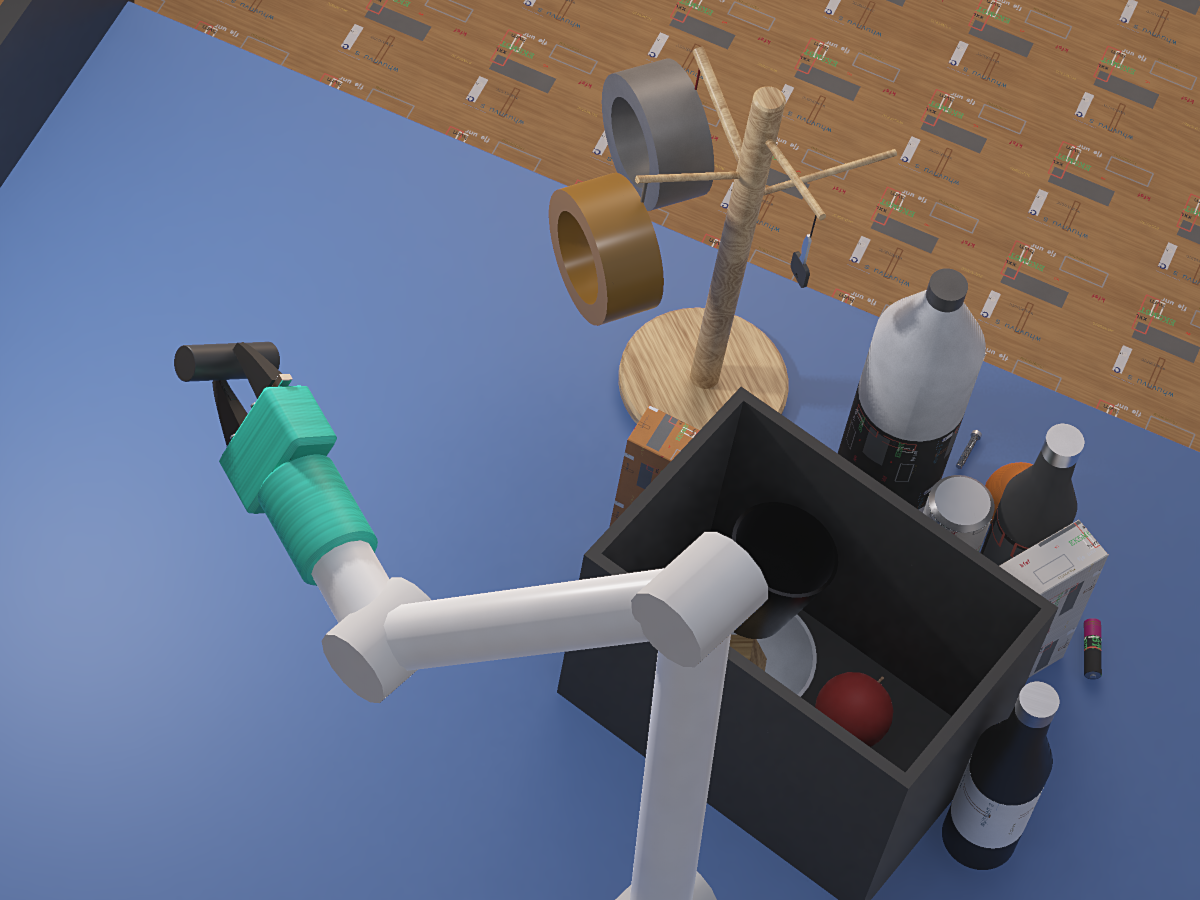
<question>What distance is the cup at 784,562 from the camera at in meters?</question>
<answer>About 2.81 m.</answer>
<question>Depth estimate for the battery at 1092,649, please. [meters]</question>
<answer>About 2.90 m.</answer>
<question>distance from camera to the bottle at 1002,782 in meters?</question>
<answer>About 2.68 m.</answer>
<question>From where this photo was taken, how far away is the spot at pixel 767,258 in meters?</question>
<answer>About 4.05 m.</answer>
<question>please estimate depth for the spot at pixel 856,825
[meters]</question>
<answer>About 2.67 m.</answer>
<question>Tell me the depth offset from the spot at pixel 563,644 to the spot at pixel 850,514. [meters]</question>
<answer>About 0.43 m.</answer>
<question>From the camera's point of view, which is nearer: the spot at pixel 1076,95 or the spot at pixel 962,340?</question>
<answer>The spot at pixel 962,340.</answer>
